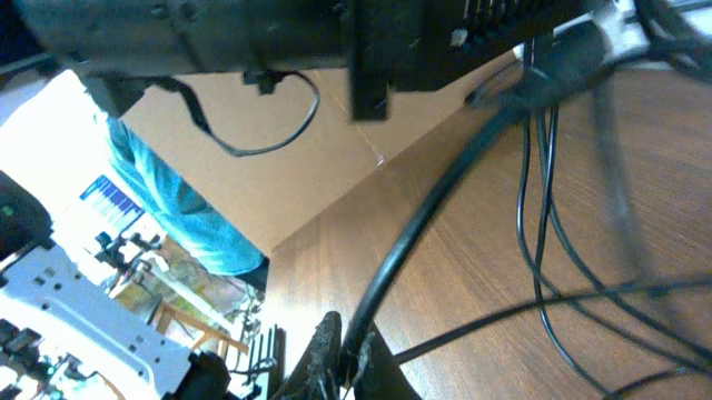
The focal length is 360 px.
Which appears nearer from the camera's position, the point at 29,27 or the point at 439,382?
the point at 29,27

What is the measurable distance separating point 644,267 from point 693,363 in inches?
3.80

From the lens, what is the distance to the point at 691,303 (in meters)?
0.298

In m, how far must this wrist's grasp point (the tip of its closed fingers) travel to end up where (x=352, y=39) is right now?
0.081

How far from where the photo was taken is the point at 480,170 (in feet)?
2.098

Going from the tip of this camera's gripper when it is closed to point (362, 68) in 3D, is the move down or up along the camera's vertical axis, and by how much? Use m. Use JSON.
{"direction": "up", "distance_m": 0.074}

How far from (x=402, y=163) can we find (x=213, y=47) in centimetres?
75.9

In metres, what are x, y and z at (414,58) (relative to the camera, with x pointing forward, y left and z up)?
(0.108, -0.018, 0.043)

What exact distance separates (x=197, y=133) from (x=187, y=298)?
1839 mm

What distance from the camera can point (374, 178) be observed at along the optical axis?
2.945ft

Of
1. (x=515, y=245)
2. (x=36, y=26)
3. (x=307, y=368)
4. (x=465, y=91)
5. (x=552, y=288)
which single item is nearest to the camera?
(x=307, y=368)

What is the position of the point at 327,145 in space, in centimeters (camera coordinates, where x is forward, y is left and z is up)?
(87.7, 6.2, 13.3)

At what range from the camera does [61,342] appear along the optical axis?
0.324m

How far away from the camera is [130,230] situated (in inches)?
88.39

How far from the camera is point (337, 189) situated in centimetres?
92.8

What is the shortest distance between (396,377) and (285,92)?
2.666 ft

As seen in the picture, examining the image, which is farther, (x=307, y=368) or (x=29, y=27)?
(x=29, y=27)

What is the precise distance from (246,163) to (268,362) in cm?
47.3

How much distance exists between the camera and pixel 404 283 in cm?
54.0

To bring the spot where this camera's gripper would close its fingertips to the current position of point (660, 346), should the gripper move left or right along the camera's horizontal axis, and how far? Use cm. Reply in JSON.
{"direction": "right", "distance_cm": 24.8}

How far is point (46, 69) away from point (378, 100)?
12.7 centimetres

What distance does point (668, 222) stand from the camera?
360mm

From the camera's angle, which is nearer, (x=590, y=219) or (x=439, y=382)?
(x=439, y=382)

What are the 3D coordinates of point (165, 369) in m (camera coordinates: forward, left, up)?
(0.371, 0.195, -0.176)

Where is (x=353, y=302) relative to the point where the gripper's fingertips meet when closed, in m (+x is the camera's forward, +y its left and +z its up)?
(0.488, 0.000, -0.131)

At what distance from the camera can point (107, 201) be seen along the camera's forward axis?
86.67 inches

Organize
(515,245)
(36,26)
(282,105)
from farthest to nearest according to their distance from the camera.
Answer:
(282,105), (515,245), (36,26)
